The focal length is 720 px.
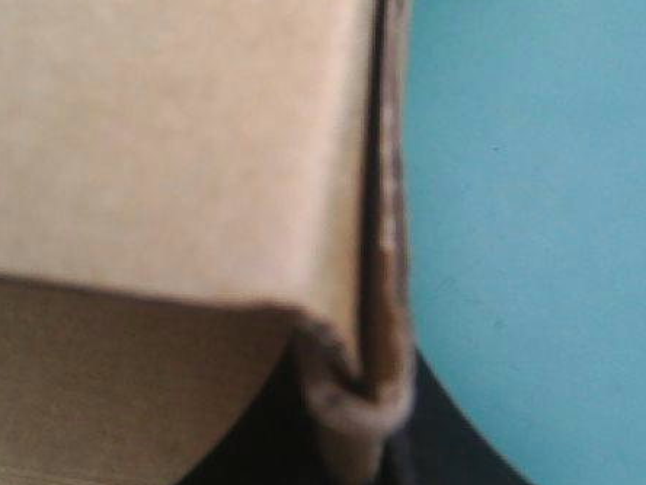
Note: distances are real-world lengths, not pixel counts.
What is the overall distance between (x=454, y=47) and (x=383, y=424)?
0.649 feet

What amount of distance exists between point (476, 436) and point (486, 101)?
188 mm

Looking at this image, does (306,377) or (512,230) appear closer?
(306,377)

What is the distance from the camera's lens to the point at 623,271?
242 mm

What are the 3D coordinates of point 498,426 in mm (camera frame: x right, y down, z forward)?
(57, 59, 238)

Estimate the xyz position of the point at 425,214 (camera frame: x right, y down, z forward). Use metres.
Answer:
(0.036, -0.010, 0.251)

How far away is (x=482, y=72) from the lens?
258mm

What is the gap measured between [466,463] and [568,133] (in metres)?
0.196

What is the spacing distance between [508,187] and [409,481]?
18.7 cm

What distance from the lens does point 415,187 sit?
0.253 m

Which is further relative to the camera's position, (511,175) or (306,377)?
(511,175)

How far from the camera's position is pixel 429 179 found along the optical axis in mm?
253

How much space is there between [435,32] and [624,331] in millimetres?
124

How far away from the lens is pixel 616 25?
0.256m

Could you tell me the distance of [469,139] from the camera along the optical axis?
0.254 meters

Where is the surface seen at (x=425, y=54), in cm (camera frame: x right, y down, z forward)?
(3.8, -6.9, 26.1)

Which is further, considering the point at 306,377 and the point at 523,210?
the point at 523,210

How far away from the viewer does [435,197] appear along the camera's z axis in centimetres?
25.1

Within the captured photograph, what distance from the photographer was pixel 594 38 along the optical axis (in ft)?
0.841

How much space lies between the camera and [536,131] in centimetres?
25.2

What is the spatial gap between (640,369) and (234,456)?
192 mm
